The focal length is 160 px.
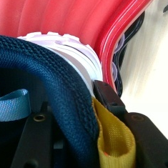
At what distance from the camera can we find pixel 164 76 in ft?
1.42

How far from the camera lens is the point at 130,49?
43.9 centimetres

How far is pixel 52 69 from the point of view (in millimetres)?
71

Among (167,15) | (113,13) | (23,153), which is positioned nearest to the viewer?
(23,153)

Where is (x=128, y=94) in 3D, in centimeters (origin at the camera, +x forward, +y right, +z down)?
(45.9, 12.6, 3.0)

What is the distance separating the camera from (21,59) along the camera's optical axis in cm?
7.0

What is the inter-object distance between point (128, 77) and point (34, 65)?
408mm

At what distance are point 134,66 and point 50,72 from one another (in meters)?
0.41

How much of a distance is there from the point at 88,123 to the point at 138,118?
0.083 feet

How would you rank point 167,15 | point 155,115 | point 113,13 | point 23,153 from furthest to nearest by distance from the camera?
1. point 155,115
2. point 167,15
3. point 113,13
4. point 23,153

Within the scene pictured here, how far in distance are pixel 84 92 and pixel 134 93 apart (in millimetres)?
408

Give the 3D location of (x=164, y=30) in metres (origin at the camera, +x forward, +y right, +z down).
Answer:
(0.417, 0.200, -0.136)

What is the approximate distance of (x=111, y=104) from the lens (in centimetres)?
8.5

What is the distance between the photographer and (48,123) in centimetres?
7.0

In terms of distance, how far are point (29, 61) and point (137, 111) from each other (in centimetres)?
43.7

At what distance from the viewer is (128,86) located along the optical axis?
17.95 inches

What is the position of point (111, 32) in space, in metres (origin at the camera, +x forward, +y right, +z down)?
(0.140, 0.024, -0.045)

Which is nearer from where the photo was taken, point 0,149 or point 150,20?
point 0,149

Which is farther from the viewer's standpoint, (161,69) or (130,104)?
(130,104)

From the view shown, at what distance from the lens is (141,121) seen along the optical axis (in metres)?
0.07

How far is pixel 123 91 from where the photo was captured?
1.510ft

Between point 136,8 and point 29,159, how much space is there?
13.6cm

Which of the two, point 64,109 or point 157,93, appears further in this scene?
point 157,93
